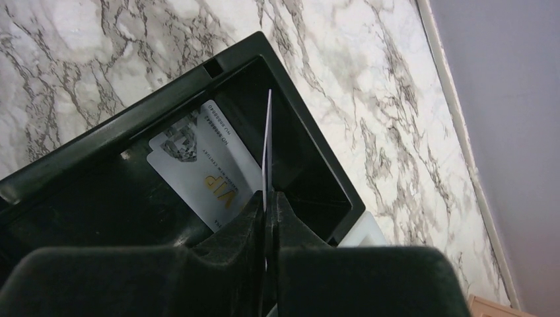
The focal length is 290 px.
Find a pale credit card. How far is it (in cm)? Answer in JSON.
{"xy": [201, 158], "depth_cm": 19.7}
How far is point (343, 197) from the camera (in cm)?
17.2
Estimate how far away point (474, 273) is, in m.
0.41
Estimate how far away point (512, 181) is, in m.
0.40
